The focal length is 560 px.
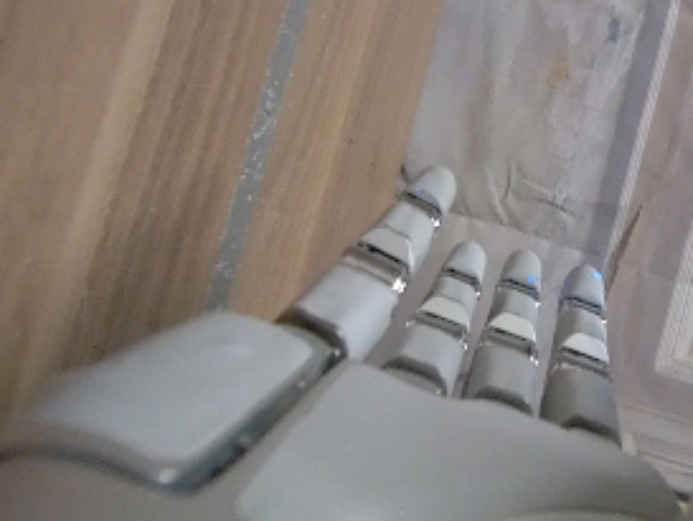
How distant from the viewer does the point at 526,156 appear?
0.48 meters

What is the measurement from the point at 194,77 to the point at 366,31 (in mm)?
163

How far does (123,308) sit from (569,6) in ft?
1.43

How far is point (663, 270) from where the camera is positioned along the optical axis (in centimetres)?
43.2

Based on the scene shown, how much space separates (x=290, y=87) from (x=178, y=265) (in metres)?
0.09

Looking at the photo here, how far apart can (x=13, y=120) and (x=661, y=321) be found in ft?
1.44

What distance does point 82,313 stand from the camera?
193 millimetres

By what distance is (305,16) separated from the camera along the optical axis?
27.3cm

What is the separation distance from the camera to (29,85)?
0.16 meters

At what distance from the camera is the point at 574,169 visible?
46.3 centimetres

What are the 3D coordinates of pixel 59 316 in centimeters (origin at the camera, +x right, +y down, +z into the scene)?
(-7.1, 1.4, 18.5)

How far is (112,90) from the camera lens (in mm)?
182

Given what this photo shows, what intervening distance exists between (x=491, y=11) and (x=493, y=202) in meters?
0.16

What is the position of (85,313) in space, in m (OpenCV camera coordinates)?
(-0.068, 0.014, 0.194)

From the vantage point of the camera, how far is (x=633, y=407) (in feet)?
1.43

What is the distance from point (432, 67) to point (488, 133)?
7.5cm

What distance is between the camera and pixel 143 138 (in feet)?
0.65

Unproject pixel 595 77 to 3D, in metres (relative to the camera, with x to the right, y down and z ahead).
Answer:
(0.216, -0.152, 0.462)
